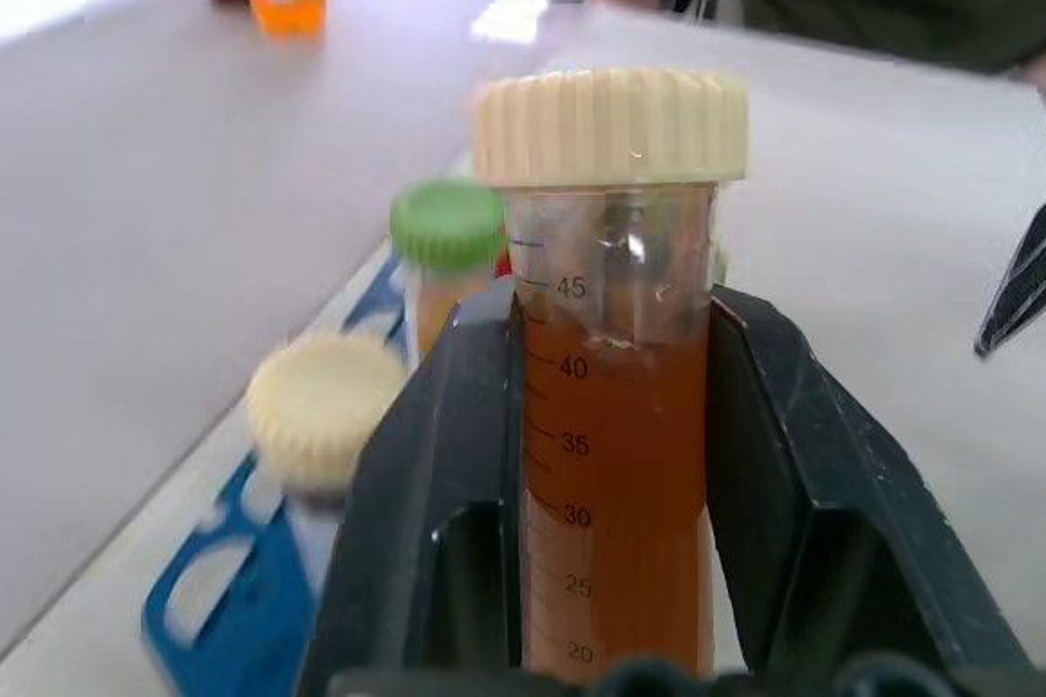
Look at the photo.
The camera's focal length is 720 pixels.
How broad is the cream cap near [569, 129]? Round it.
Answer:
For the cream cap near [569, 129], the width is 1 cm.
